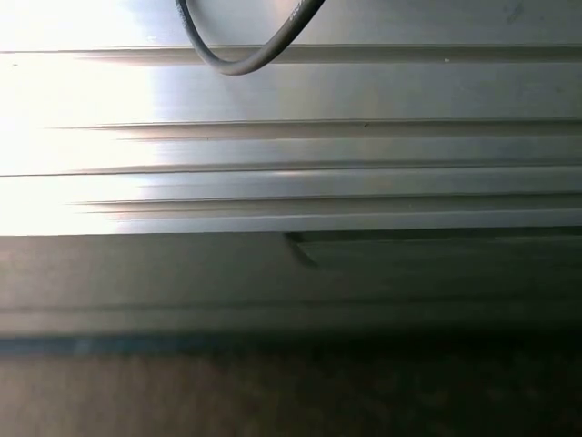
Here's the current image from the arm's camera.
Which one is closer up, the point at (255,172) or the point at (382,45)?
the point at (382,45)
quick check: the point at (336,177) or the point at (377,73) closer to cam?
the point at (377,73)
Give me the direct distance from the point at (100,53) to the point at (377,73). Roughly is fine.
0.15m
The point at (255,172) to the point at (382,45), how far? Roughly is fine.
0.10m
